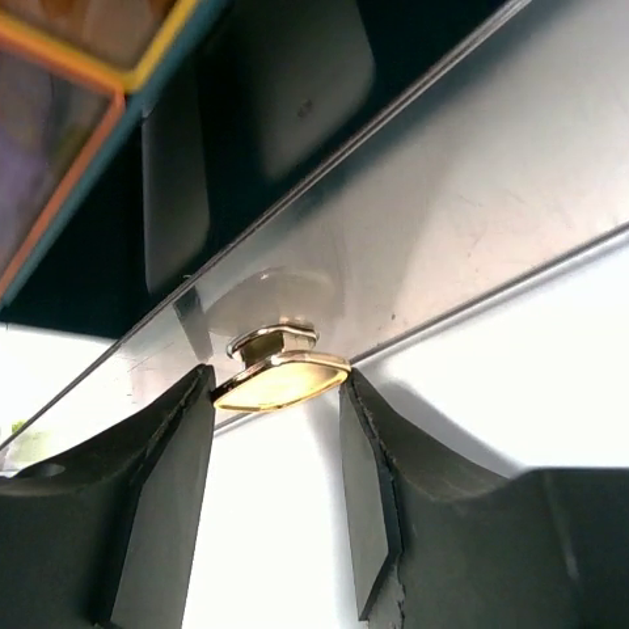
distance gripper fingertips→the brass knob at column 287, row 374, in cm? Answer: 2.0
